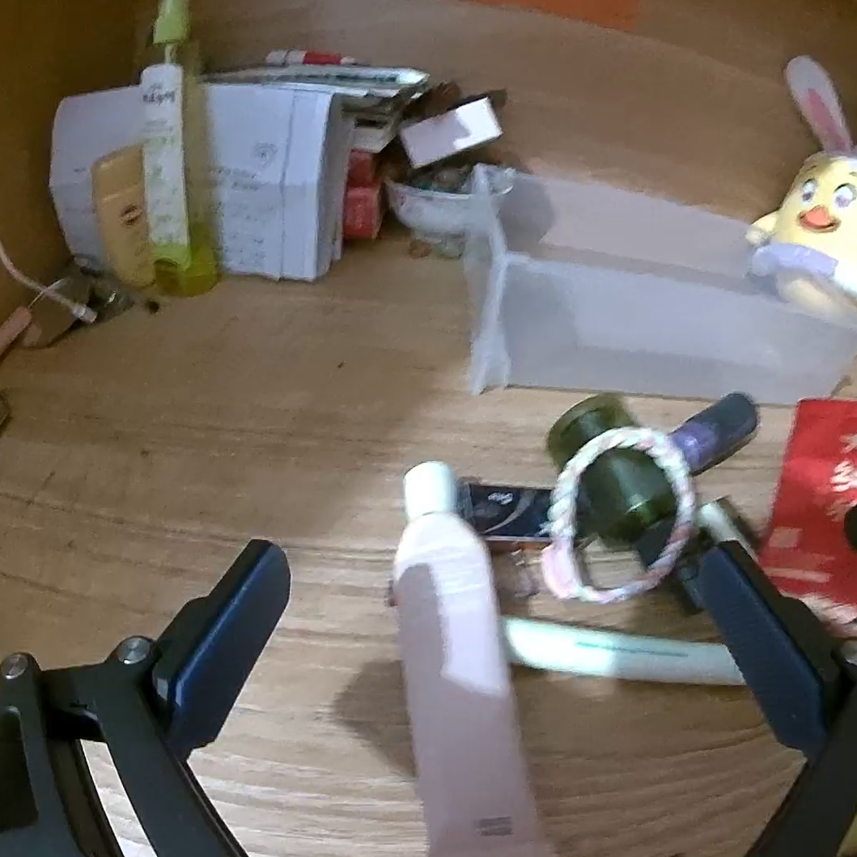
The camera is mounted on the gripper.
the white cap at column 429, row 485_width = 2.0 cm
